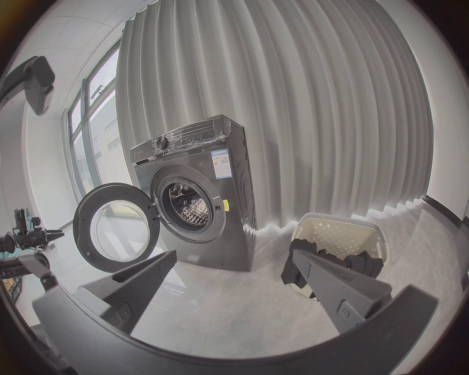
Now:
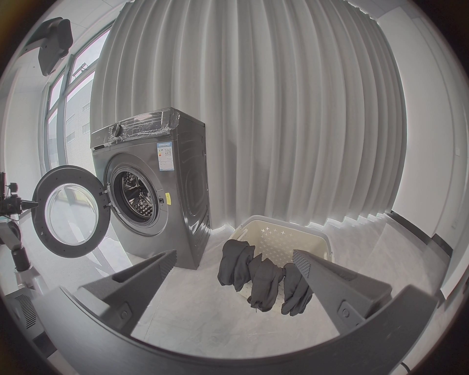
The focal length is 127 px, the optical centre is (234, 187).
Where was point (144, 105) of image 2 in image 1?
[176, 116]
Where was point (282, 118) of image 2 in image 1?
[317, 113]
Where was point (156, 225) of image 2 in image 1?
[212, 232]
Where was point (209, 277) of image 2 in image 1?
[263, 278]
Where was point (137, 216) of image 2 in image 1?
[188, 224]
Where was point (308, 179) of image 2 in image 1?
[348, 171]
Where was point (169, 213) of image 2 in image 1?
[227, 219]
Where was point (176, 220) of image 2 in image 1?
[234, 225]
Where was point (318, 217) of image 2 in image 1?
[360, 209]
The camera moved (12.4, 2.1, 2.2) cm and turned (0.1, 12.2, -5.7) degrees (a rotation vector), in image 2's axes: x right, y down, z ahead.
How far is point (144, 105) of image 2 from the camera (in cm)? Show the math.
Same point in image 1: (176, 116)
Lens distortion: too large to triangulate
Depth ~ 76.5 cm
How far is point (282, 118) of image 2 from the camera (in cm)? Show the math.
Same point in image 1: (317, 113)
Lens distortion: too large to triangulate
Depth ~ 80.1 cm
